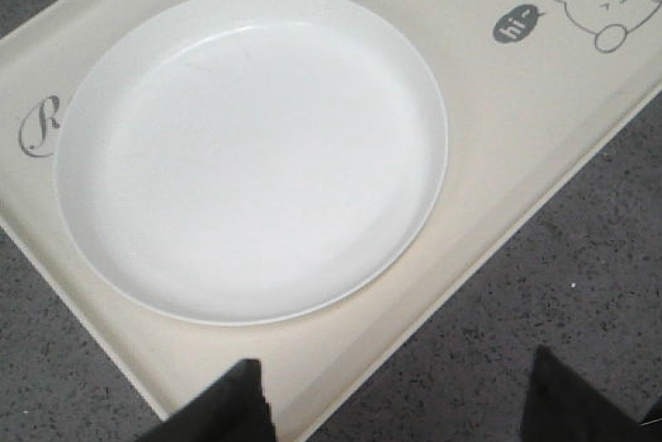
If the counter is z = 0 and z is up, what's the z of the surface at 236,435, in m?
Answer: 0.176 m
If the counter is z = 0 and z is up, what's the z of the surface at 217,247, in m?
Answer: 0.000 m
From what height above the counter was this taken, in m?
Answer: 0.272 m
